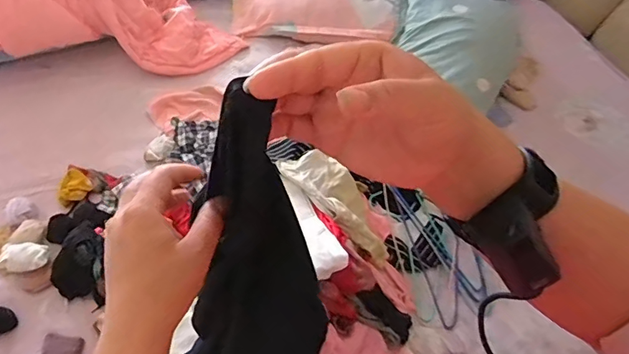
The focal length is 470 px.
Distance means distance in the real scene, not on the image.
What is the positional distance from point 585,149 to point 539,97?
24.0cm

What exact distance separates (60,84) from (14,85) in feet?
0.42

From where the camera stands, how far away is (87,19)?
1.20 m

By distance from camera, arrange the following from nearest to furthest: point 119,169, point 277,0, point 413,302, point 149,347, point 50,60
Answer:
point 149,347 < point 413,302 < point 119,169 < point 50,60 < point 277,0

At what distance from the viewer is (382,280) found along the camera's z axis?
105.8 centimetres

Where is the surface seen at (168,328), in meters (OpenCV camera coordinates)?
(-0.098, 0.101, 0.306)

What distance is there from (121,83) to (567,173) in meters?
1.34

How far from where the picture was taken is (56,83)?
1256 millimetres

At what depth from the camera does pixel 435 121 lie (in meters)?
0.26

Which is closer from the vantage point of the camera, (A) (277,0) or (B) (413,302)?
(B) (413,302)

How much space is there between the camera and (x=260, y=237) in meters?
0.38

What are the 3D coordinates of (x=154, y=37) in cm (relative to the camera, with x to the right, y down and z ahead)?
(-46.1, -40.2, 129.7)

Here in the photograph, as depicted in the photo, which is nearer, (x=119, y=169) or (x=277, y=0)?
(x=119, y=169)

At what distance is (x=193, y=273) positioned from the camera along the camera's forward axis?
322mm

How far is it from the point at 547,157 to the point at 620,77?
370mm

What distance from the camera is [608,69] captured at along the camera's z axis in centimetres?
160.3

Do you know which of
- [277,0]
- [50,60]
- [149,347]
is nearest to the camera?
[149,347]

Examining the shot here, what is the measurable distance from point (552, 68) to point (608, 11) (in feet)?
1.02

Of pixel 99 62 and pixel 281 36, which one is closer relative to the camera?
pixel 99 62

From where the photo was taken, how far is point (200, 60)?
53.55 inches

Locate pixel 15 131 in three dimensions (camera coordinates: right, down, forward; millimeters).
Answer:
(-812, -123, 1183)

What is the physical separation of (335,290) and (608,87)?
117.0cm

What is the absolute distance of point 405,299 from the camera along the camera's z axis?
1.05 metres
